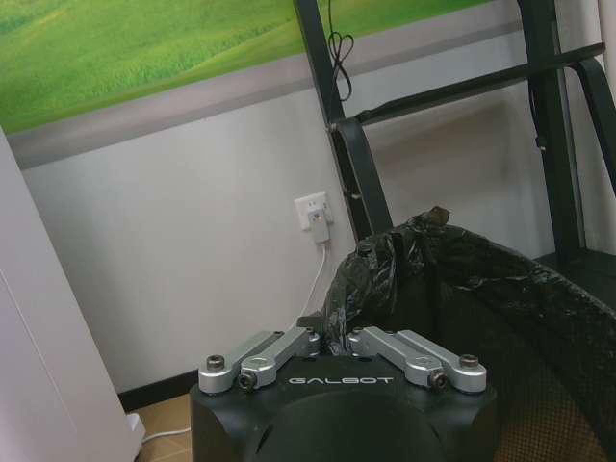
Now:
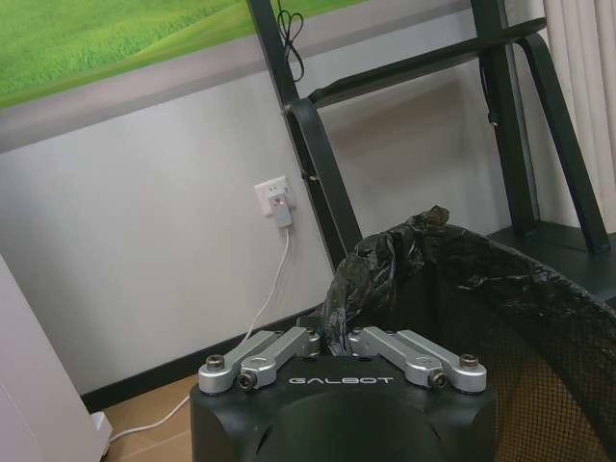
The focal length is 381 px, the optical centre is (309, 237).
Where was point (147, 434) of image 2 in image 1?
[178, 439]
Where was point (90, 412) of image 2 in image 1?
[126, 412]
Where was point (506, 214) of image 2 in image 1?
[550, 239]
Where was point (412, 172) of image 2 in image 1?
[453, 193]
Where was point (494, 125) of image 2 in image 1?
[541, 149]
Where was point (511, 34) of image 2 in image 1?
[564, 59]
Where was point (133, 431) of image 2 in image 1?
[164, 434]
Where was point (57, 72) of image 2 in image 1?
[116, 85]
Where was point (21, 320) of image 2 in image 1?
[71, 320]
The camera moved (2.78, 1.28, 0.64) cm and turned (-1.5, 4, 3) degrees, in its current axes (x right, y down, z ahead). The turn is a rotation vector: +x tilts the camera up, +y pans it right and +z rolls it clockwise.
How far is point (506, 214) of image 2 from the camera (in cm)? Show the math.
Same point in image 1: (550, 239)
Lens distortion: small
Corrected for the turn = (550, 239) rotated by (1.5, -4, -3) degrees = (514, 218)
Parallax in x = 514 − 506 = 8 px, too small to triangulate
Estimated depth ≈ 112.9 cm
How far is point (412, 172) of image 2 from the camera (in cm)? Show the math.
Same point in image 1: (453, 193)
Lens distortion: small
Corrected for the turn = (453, 193) rotated by (1.5, -4, -3) degrees = (421, 177)
Parallax in x = 421 − 412 = 9 px, too small to triangulate
Estimated depth ≈ 104.7 cm
